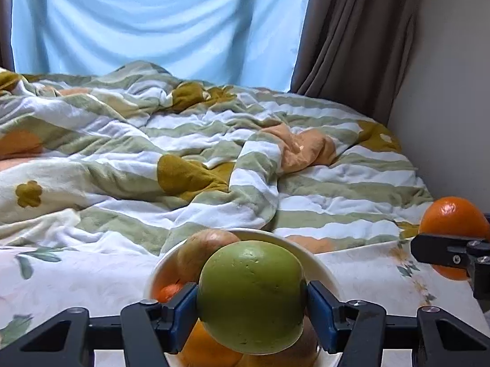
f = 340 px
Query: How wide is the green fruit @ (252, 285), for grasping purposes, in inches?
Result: 1.7 in
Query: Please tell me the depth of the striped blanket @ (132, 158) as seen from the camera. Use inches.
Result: 27.9 in
